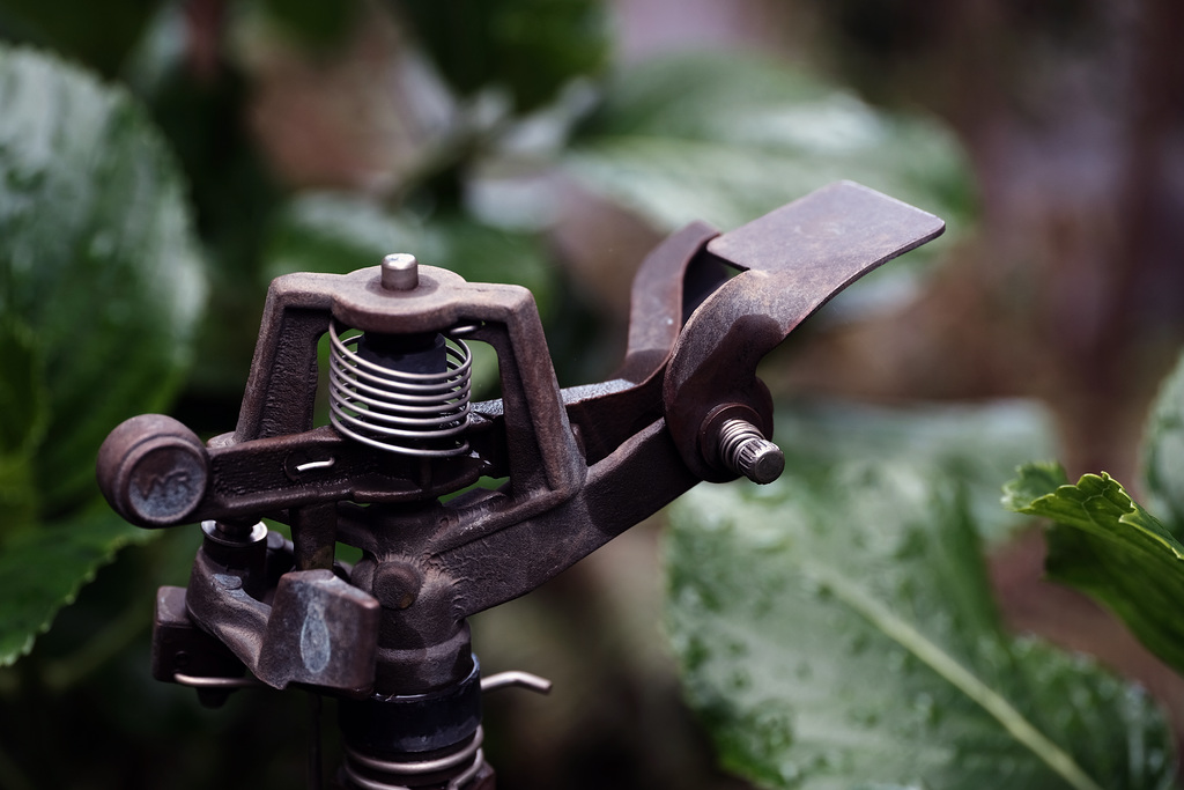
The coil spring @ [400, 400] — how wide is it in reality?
1.8 cm
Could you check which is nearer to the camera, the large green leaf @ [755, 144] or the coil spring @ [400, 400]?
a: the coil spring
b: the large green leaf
a: the coil spring
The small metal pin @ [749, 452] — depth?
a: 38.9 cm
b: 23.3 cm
b: 23.3 cm
